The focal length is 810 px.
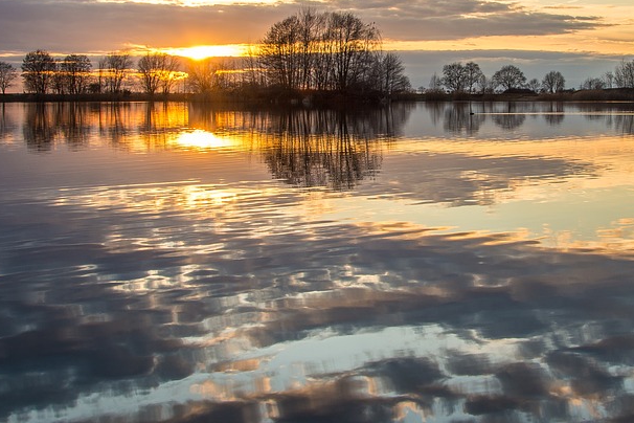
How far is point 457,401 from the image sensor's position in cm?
622

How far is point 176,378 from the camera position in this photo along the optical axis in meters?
7.06

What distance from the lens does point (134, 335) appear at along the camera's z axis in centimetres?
824

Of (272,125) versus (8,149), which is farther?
(272,125)

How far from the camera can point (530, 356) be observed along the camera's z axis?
278 inches

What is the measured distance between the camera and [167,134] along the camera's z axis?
42.4m

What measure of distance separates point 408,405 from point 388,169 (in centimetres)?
1634

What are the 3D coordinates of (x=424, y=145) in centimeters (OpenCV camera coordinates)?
(424, -261, 3157)

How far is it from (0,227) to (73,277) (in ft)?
14.8

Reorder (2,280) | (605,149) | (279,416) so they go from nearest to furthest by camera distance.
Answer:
1. (279,416)
2. (2,280)
3. (605,149)

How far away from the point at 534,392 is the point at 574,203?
31.4 feet

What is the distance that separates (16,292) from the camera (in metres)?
10.1

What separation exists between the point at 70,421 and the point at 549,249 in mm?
7056

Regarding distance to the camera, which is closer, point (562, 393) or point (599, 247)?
point (562, 393)

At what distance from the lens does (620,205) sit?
583 inches

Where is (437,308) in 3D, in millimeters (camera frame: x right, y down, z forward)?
(1292, 1021, 8606)

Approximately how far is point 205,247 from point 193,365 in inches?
198

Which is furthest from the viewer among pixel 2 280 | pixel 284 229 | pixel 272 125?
pixel 272 125

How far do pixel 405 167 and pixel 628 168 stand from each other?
20.4 ft

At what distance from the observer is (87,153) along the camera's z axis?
30034 millimetres

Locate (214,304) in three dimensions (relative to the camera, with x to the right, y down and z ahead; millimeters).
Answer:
(-1068, 984, 9188)

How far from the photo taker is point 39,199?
58.7ft

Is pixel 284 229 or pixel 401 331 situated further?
pixel 284 229
